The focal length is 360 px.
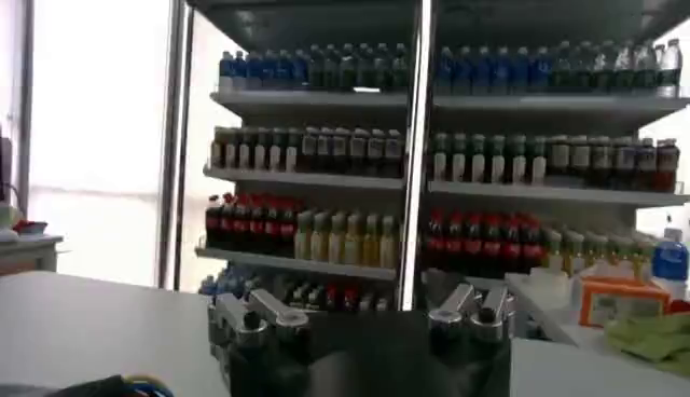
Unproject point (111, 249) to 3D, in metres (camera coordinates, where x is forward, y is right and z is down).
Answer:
(2.470, -1.657, 0.309)

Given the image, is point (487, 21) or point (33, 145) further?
point (33, 145)

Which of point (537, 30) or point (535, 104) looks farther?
point (537, 30)

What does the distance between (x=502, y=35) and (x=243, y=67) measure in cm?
119.1

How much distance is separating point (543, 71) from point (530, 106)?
0.175 metres

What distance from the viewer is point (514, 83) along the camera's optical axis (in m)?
1.400

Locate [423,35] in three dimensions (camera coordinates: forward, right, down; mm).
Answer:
(1275, 266, -609)

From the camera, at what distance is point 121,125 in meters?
2.417

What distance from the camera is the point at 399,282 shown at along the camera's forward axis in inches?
51.66

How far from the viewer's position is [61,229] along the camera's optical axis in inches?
100.40

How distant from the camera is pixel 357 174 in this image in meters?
1.510

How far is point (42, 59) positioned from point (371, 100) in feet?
8.451

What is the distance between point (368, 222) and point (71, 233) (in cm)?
233.3

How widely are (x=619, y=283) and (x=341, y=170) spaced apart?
1036mm

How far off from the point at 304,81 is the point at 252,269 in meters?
0.913

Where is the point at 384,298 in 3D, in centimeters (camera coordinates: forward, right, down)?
(152.4, 15.0, 39.5)

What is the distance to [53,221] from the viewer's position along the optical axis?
2564 millimetres

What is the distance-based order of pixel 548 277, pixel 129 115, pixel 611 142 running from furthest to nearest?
pixel 129 115, pixel 611 142, pixel 548 277

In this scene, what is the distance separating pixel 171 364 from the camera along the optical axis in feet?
1.555

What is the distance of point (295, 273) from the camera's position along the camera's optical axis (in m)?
1.705

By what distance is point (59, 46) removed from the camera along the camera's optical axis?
2.482m

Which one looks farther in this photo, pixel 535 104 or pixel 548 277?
pixel 535 104

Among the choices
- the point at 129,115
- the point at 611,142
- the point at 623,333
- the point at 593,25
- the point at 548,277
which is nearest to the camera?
the point at 623,333
